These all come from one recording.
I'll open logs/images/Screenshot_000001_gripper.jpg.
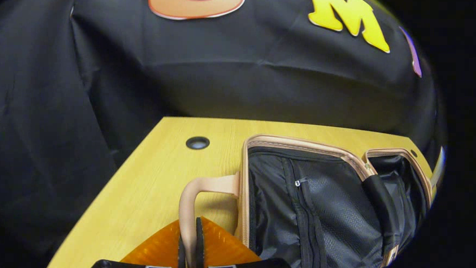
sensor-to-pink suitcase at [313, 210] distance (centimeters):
16.2
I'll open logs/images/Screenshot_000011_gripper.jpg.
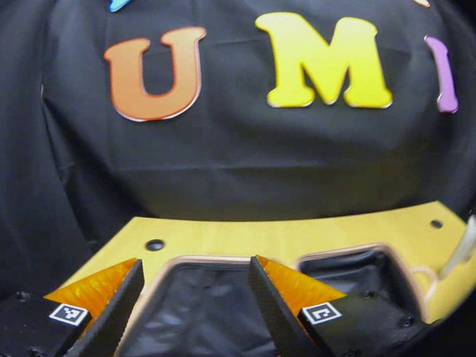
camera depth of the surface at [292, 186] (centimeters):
55.1
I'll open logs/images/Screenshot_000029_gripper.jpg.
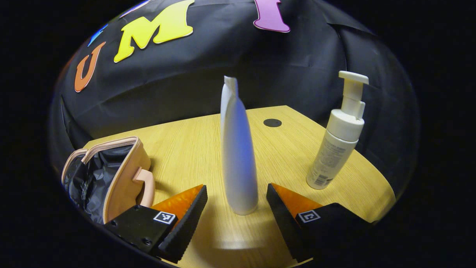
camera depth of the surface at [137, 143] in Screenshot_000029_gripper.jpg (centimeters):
15.9
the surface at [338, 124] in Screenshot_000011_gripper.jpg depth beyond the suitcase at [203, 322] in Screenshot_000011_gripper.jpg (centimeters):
24.2
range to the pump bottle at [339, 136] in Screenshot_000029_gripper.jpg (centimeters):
9.1
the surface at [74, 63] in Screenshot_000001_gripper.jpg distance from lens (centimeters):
28.3
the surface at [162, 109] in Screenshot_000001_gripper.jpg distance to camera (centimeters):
45.3
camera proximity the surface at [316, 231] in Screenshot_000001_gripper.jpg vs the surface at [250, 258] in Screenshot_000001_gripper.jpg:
surface at [250, 258] in Screenshot_000001_gripper.jpg
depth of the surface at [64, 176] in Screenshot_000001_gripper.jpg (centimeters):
29.2
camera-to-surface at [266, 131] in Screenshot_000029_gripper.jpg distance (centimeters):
29.8
